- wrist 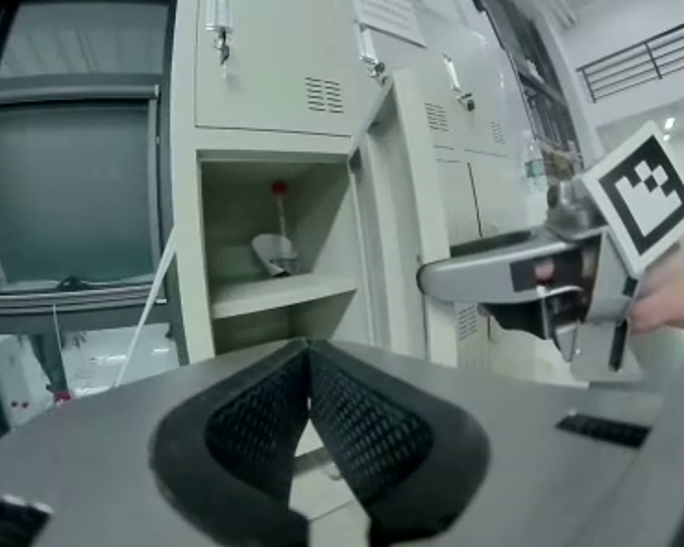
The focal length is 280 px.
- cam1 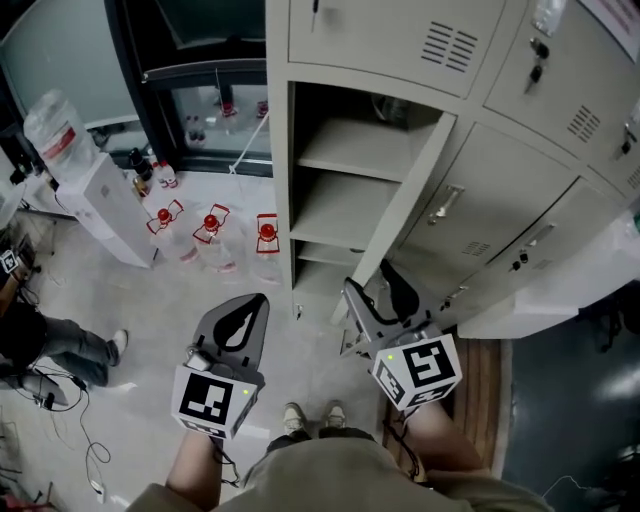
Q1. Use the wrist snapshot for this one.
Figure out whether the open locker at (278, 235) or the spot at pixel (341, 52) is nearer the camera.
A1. The spot at pixel (341, 52) is closer to the camera.

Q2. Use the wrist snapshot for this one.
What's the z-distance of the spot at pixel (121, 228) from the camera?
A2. I'd estimate 86.9 centimetres.

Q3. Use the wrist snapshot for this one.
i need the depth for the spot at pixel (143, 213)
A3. The camera is 89.9 centimetres from the spot at pixel (143, 213).

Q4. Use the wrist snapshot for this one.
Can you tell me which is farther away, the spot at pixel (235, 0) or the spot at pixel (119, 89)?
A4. The farther one is the spot at pixel (119, 89).

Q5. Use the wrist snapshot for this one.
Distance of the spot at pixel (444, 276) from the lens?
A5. The camera is 19.5 centimetres from the spot at pixel (444, 276).

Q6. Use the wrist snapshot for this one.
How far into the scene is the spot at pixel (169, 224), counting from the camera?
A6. Somewhere near 85.2 centimetres.

